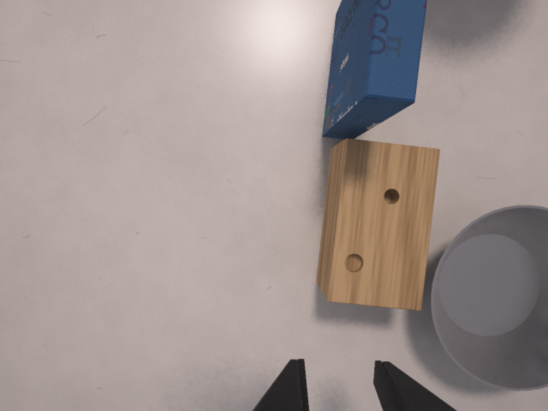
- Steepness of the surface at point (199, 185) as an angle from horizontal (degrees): 0
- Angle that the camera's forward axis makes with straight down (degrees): 3
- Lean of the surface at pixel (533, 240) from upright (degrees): 30
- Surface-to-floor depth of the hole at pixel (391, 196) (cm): 1
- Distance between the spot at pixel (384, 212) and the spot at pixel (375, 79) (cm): 7
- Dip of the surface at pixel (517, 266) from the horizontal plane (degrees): 0
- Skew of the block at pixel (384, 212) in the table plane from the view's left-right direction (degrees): 84
